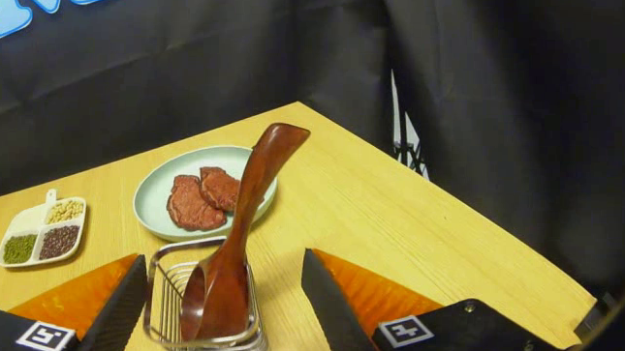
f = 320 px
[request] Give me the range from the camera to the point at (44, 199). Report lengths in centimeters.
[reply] around 39.7 cm
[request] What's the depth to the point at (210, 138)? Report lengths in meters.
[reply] around 0.540 m
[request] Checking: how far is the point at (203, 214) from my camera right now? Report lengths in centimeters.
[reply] around 35.7 cm
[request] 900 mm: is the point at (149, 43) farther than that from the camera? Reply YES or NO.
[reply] NO
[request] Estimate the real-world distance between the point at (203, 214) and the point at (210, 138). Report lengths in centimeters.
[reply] around 23.1 cm
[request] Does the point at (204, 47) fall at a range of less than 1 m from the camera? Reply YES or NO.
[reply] YES
